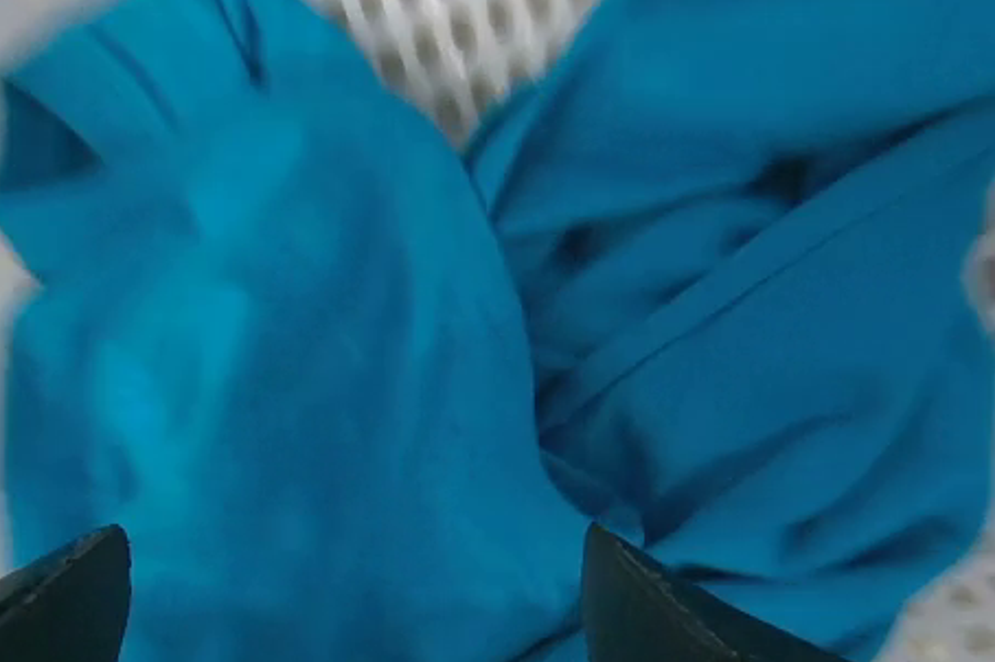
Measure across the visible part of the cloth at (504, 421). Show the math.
Physical span ≈ 22.3 cm
Edge pixels: (3, 446), (993, 398)
Apparent span = sqrt((993 - 3)^2 + (446 - 398)^2) = 991 px
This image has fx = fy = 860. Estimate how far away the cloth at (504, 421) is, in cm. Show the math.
Distance from the camera = focal length * physical span / apparent span = 860 * 22.3 / 991 = 19.4 cm
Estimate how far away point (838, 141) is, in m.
0.176
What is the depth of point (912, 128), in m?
0.175
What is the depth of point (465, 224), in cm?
19.0
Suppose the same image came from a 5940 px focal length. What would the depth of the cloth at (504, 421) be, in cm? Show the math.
Distance from the camera = focal length * physical span / apparent span = 5940 * 22.3 / 991 = 133.7 cm
